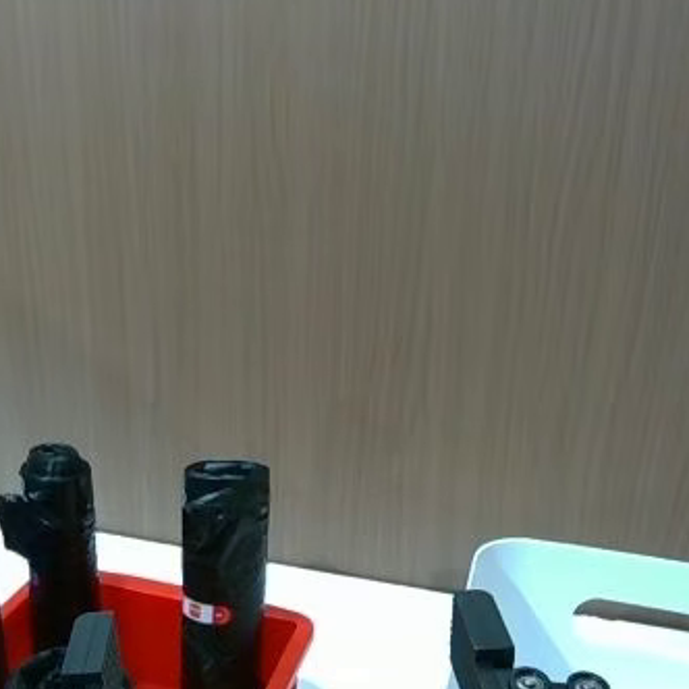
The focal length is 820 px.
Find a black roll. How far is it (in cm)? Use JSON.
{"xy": [225, 513], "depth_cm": 41.3}
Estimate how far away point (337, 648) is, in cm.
55.4
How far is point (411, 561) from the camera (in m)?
0.62
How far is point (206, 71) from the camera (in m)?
0.55
